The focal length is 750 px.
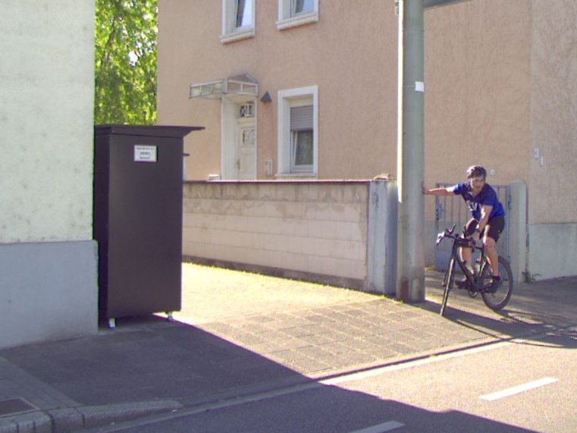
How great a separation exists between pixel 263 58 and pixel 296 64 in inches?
45.5

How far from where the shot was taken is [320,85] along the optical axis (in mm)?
15823

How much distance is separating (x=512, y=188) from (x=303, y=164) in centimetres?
570

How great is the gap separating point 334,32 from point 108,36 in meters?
16.6

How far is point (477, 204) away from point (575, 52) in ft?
16.4

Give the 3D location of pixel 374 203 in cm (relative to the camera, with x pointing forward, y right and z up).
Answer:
(1005, 115, 17)

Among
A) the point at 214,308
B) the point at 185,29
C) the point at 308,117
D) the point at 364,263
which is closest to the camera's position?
the point at 214,308

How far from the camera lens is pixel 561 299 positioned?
10386 mm

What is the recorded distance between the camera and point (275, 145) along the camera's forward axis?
55.9 ft

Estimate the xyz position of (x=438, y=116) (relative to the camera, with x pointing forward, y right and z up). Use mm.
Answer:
(13520, 2699, 1731)

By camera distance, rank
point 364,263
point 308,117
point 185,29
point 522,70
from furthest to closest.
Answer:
point 185,29 > point 308,117 > point 522,70 > point 364,263

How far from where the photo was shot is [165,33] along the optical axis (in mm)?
20539

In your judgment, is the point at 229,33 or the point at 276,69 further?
the point at 229,33

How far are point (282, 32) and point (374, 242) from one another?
8038 millimetres

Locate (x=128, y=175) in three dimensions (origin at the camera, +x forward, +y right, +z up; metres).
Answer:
(7.48, -1.60, 0.40)

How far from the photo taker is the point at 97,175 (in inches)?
300

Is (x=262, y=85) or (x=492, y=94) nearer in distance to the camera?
(x=492, y=94)

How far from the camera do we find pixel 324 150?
51.9 ft

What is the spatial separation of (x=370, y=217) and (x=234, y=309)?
2.62 metres

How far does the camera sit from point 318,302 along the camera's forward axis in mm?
9072

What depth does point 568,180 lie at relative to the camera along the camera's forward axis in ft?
42.2

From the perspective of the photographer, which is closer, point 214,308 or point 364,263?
point 214,308

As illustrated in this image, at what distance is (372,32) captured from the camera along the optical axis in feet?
48.1
